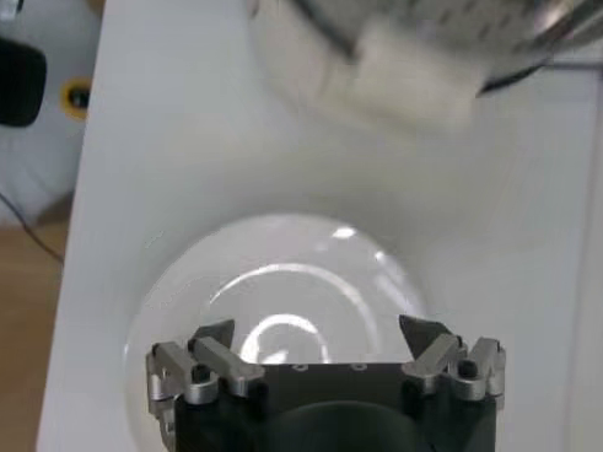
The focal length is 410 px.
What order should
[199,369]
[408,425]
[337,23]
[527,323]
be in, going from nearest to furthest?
[408,425], [199,369], [337,23], [527,323]

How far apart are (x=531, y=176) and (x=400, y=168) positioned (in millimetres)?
173

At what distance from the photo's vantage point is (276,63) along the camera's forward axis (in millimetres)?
437

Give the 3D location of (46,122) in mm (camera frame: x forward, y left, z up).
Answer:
(879, 553, 224)

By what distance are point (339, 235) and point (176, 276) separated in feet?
0.561

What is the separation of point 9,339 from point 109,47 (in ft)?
3.604

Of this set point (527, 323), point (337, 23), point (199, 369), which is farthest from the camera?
point (527, 323)

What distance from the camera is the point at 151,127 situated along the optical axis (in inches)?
16.07

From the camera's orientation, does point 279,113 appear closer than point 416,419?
No

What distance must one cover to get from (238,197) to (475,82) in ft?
0.814

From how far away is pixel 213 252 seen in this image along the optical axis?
1.329ft

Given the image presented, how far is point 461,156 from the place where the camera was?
0.479m

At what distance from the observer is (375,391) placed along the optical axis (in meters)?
0.150

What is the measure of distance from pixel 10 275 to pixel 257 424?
129.9cm

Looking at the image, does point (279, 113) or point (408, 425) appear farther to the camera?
point (279, 113)

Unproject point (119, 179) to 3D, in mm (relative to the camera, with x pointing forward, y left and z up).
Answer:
(401, 179, 45)

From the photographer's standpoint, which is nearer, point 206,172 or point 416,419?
point 416,419

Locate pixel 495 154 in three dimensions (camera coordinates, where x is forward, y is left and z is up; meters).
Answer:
(0.488, -0.234, 0.086)

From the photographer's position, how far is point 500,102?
492mm

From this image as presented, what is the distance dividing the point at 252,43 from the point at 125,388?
37.0 centimetres

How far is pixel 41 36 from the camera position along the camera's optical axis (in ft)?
2.839

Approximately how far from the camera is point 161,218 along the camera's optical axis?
407 millimetres

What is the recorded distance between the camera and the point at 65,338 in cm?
38.6
